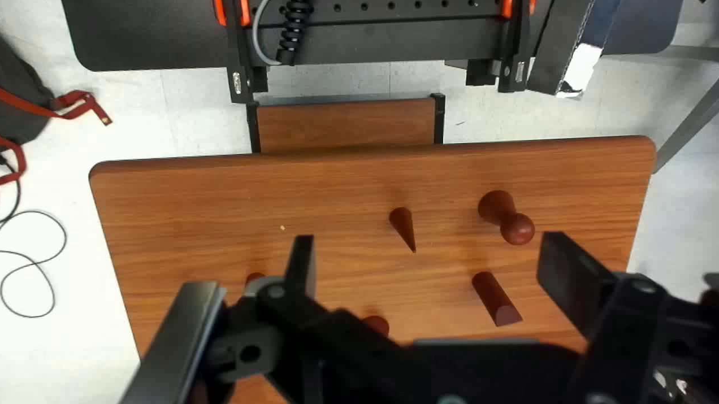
> i need the depth for the spot at pixel (x=220, y=335)
Tell me briefly.
Roughly 4.1 in from the viewpoint.
> What is the distance between the camera and the table located at (x=184, y=224)? Tell me briefly.
17.3 in.
> Depth reading at the spot at pixel (x=629, y=97)? Tell me briefly.
Around 48.3 in.
